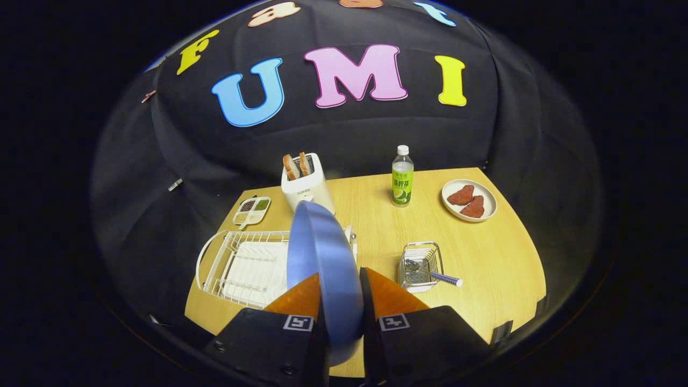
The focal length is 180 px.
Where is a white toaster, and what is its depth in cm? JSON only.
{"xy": [307, 188], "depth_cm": 42.8}
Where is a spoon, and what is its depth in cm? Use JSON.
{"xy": [411, 265], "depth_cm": 34.5}
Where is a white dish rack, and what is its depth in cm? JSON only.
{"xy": [247, 274], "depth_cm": 38.6}
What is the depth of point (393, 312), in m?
0.07
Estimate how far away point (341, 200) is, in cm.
58.7
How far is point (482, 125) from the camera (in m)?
0.61
